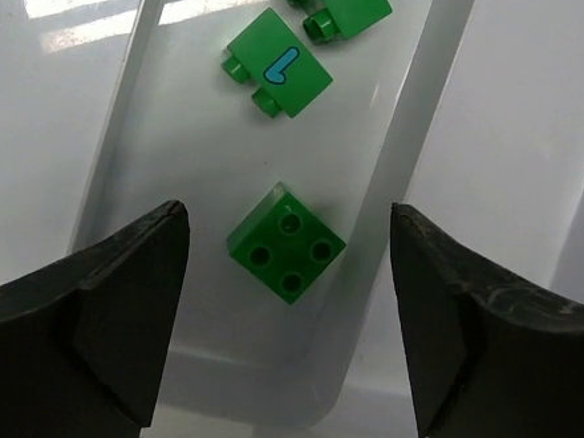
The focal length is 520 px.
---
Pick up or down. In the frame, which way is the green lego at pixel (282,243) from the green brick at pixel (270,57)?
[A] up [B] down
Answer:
[B]
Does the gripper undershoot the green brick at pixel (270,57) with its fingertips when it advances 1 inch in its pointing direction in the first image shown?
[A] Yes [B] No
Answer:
[A]
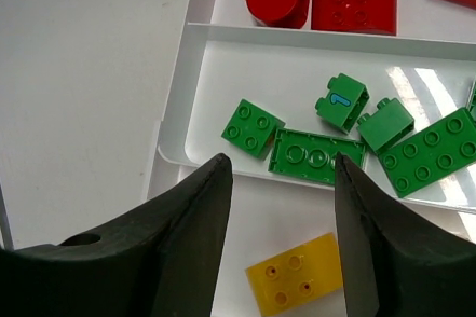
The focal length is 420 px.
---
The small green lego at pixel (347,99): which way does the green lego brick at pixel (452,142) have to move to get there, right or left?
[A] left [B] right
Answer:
[A]
